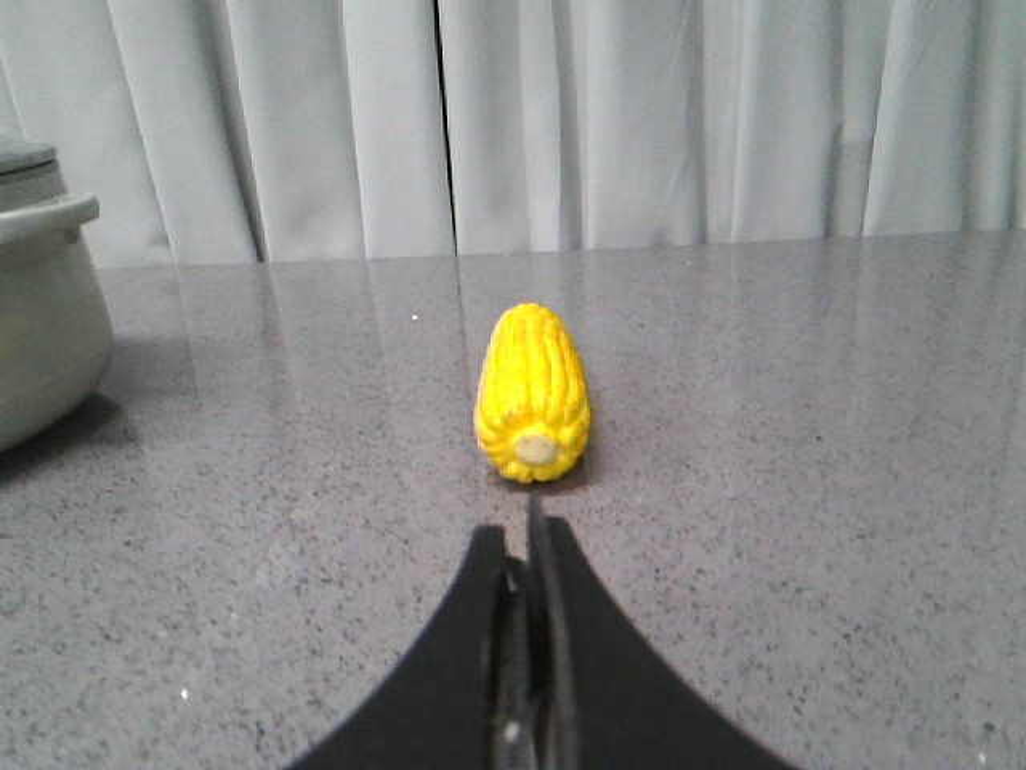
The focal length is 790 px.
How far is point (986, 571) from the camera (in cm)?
27.3
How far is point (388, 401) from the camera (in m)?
0.444
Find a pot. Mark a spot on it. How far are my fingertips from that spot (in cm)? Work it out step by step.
Where the fingertips would meet: at (528, 582), depth ≈ 11.7 cm
Pot: at (55, 321), depth ≈ 39.6 cm
Ahead = object depth − fingertip depth = 39.6 − 11.7 = 27.9 cm
Right of the fingertips ≈ -22.8 cm
Down from the fingertips ≈ -5.4 cm
Distance = √(ahead² + right² + down²) = √(27.9² + (-22.8)² + (-5.4)²) = 36.4 cm
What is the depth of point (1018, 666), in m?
0.232
